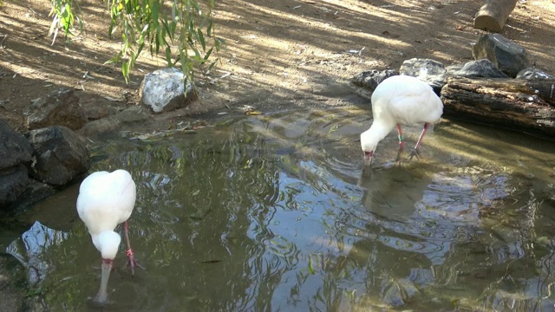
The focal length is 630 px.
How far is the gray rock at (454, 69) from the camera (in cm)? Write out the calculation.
Opposite edges: (445, 68), (462, 67)
Physical span ≈ 21.3 cm
Span in the image = √((462 - 445)² + (68 - 67)²) = 17 px
Depth = focal length × physical span / span in the image = 630 × 21.3 / 17 = 789.4 cm
